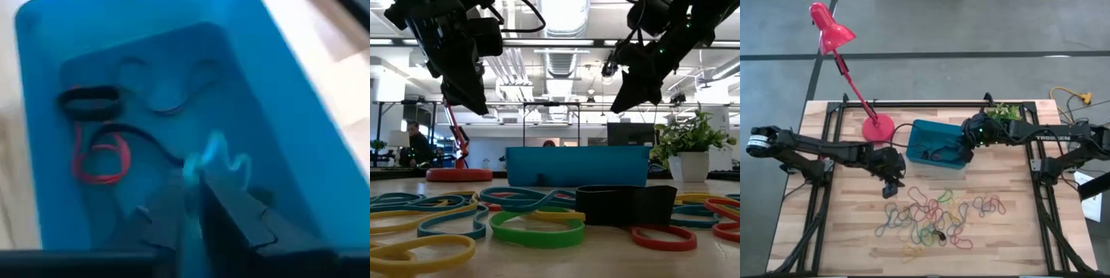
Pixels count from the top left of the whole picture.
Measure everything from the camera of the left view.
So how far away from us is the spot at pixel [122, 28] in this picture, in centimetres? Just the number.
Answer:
29.1
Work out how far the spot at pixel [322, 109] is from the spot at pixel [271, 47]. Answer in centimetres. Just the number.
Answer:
6.6
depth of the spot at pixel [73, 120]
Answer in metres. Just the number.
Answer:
0.270
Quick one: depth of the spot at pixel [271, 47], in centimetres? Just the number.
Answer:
24.3
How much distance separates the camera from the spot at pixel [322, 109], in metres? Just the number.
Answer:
0.206
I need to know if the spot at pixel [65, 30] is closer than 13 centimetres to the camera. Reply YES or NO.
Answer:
NO
